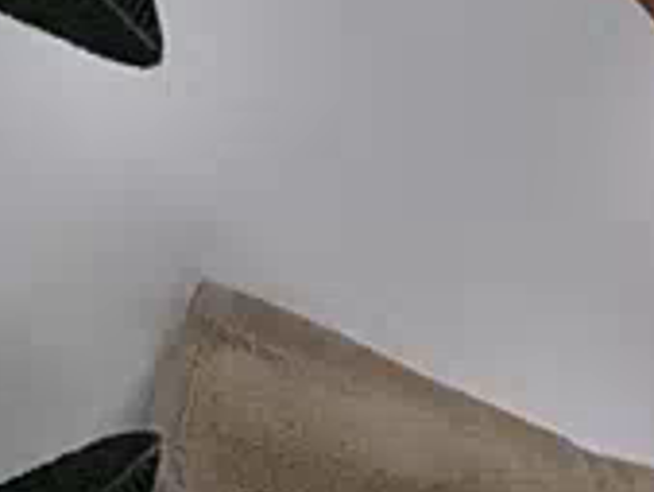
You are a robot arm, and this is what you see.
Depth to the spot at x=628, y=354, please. 36.0 cm
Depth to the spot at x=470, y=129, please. 37.5 cm
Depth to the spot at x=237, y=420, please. 25.7 cm
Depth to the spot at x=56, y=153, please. 27.0 cm
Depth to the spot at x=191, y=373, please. 25.7 cm
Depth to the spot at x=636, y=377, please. 35.5 cm
